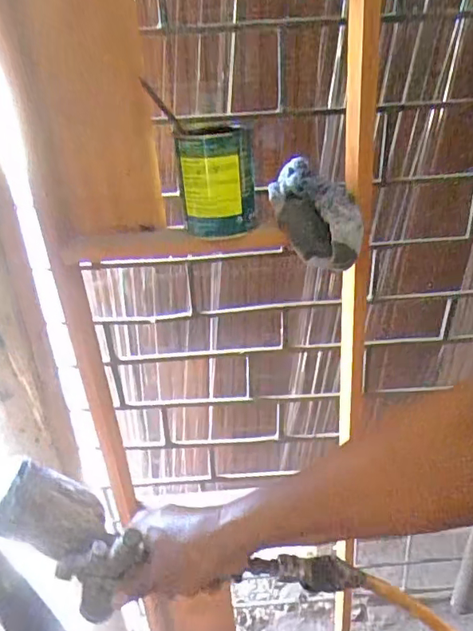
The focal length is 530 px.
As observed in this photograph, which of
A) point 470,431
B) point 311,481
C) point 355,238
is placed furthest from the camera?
point 355,238

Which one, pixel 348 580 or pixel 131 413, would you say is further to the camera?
pixel 131 413

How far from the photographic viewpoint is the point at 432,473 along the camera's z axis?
411mm

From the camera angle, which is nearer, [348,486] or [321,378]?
[348,486]

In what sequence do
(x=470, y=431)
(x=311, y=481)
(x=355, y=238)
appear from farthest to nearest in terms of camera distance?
1. (x=355, y=238)
2. (x=311, y=481)
3. (x=470, y=431)

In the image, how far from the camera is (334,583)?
0.481 meters

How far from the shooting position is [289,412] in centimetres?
103.5

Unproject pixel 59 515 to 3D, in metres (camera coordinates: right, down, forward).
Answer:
(-0.173, 0.195, 0.508)

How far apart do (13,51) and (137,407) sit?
2.021ft

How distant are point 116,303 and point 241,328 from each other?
27.9 cm

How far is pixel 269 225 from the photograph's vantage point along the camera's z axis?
0.742 m

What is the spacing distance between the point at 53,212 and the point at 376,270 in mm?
525

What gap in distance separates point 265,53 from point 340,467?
699mm

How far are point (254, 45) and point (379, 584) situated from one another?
2.530 ft

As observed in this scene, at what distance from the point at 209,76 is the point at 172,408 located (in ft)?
1.979

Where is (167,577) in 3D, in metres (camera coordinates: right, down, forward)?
(-0.061, 0.232, 0.457)

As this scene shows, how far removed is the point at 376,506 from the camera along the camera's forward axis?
1.383 feet

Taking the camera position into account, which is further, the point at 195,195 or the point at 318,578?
the point at 195,195

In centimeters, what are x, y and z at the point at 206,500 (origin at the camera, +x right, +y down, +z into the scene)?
(-5.9, 37.3, 105.0)

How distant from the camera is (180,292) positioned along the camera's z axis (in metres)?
1.136

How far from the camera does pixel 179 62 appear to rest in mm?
902

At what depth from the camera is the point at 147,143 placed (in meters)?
0.797

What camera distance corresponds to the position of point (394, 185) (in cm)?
86.0
